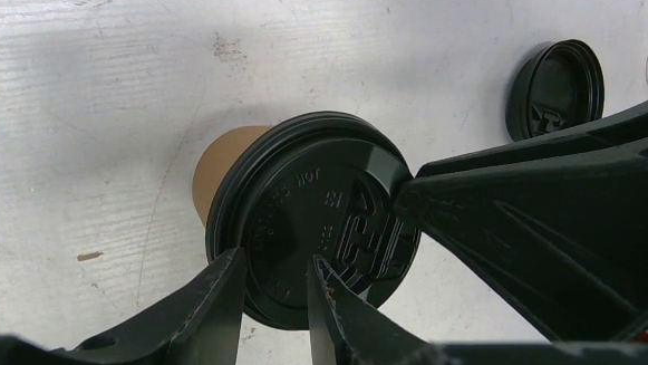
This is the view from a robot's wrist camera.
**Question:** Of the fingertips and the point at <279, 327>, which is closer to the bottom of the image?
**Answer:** The point at <279, 327> is nearer the bottom of the image than the fingertips.

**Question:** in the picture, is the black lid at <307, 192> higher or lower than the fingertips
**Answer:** The black lid at <307, 192> is higher in the picture.

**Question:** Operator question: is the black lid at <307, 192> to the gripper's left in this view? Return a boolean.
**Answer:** false

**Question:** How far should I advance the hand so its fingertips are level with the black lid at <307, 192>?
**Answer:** About 0.9 inches along the axis.

